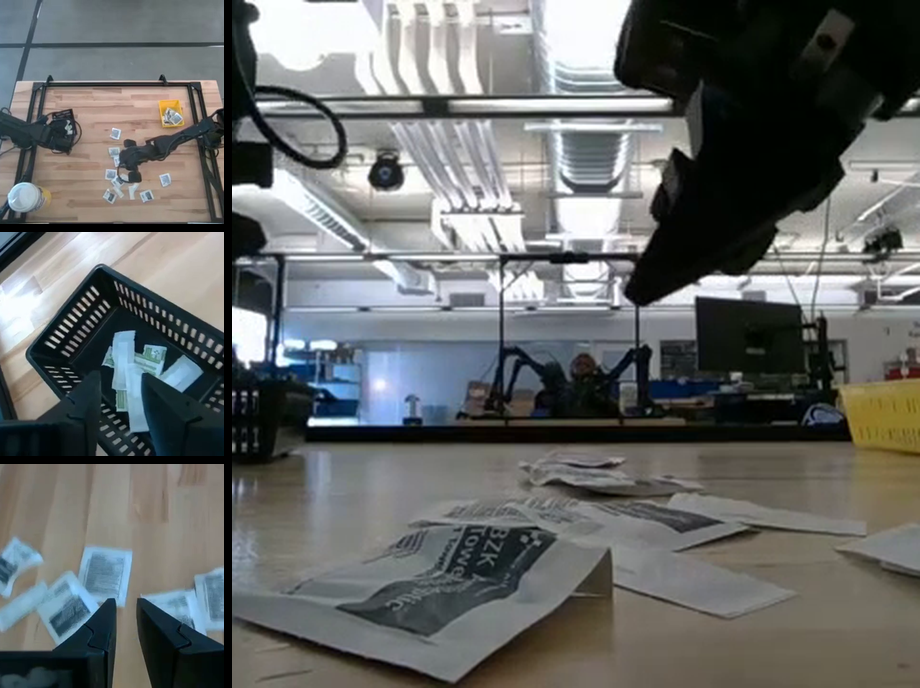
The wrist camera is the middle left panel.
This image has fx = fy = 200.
* **the black tray at (153, 356) horizontal side vs hand:** Right.
